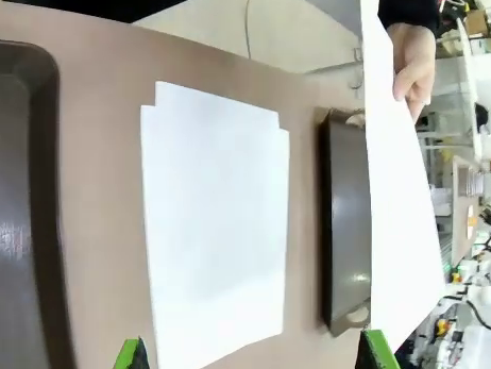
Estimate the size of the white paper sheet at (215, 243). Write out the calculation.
Real size ≈ 31.9 cm
Edge pixels: (215, 96), (215, 361)
Apparent size = 361 - 96 = 265 px
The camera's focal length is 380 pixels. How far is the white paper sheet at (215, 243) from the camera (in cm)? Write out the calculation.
Depth = focal length · real size / apparent size = 380 · 31.9 / 265 = 45.7 cm
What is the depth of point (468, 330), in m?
2.027
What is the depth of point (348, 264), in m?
0.704
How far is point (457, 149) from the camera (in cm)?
376.3
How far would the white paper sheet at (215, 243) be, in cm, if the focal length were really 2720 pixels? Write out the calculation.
Depth = focal length · real size / apparent size = 2720 · 31.9 / 265 = 327.4 cm
